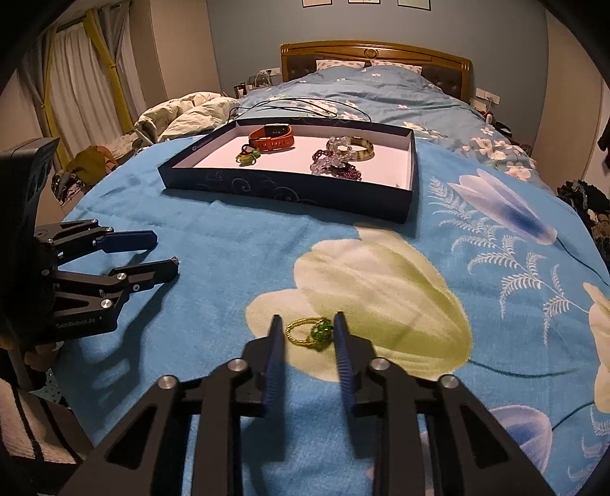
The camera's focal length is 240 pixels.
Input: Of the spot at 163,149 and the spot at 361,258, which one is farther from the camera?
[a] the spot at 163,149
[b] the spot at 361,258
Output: a
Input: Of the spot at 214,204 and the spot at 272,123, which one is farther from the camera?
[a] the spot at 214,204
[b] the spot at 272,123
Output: b
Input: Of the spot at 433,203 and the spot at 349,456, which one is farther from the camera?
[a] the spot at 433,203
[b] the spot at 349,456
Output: a
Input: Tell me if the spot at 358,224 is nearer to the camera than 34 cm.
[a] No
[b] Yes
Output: b
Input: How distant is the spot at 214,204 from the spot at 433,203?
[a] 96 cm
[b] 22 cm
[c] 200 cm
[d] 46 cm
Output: b
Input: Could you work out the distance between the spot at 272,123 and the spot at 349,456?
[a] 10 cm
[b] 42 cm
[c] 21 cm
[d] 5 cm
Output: b
